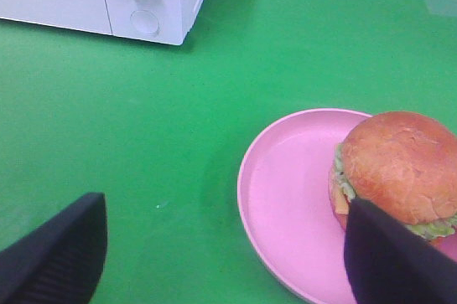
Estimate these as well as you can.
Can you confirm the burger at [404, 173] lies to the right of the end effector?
yes
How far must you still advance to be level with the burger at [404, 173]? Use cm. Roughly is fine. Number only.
15
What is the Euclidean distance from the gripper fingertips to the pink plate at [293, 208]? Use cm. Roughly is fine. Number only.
27
